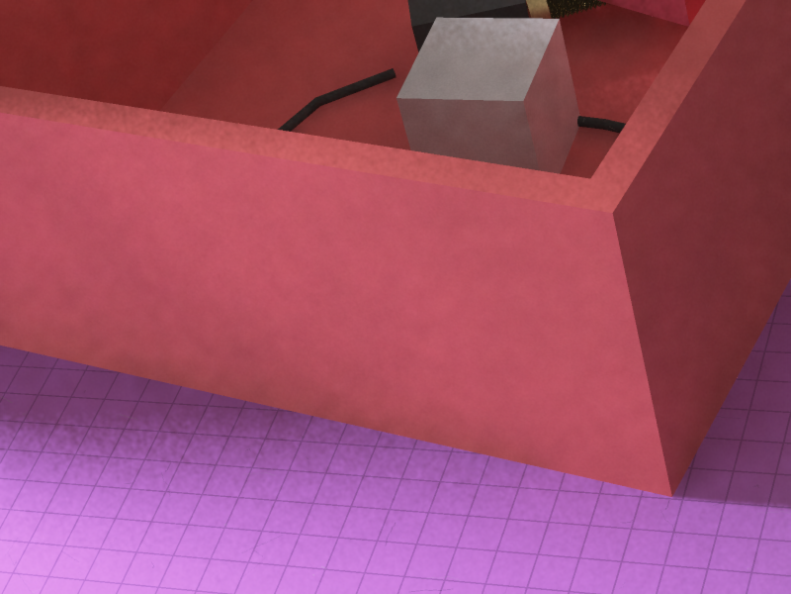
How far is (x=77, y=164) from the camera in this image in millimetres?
766

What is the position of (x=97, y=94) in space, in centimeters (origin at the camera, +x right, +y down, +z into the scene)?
(-11.8, -8.0, 91.5)

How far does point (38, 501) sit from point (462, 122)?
0.667 ft

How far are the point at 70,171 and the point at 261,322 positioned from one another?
0.081m

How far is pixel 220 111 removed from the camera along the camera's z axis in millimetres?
944

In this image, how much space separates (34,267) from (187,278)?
71 mm

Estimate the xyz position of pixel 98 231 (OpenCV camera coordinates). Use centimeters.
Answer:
(-10.1, -2.2, 78.7)

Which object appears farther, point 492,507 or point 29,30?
point 29,30

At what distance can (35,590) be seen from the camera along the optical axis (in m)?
0.769

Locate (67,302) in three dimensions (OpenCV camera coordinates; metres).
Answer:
(-0.117, 0.002, 0.826)

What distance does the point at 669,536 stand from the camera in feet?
2.378

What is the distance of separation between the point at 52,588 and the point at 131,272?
4.36 inches

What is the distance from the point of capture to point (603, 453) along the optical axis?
29.07 inches

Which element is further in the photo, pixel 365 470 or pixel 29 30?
pixel 29 30

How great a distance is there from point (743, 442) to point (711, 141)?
4.00 inches

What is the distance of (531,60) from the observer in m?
0.839

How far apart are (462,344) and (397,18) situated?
267mm

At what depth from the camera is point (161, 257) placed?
78.0 centimetres

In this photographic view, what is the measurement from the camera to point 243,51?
3.189ft

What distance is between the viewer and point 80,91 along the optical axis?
0.906 metres
